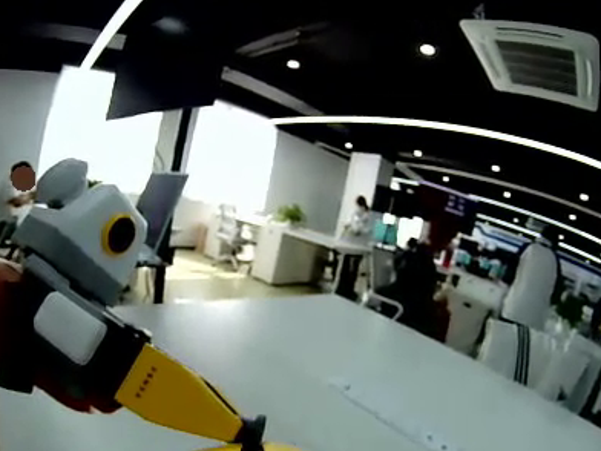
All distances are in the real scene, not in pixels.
Straight-line distance, point <65, 72> to point <347, 192>: 540 centimetres.
Measured in 3D, the distance from point <200, 175> to point <0, 241> is 315 centimetres.
The nearer to the camera, of point <200, 175> and point <152, 95>, is point <152, 95>.
The distance separating point <120, 178> and point <152, 95> is roughly 340 centimetres.
Of point <347, 192> and point <32, 157>, the one sitting further away is point <347, 192>.
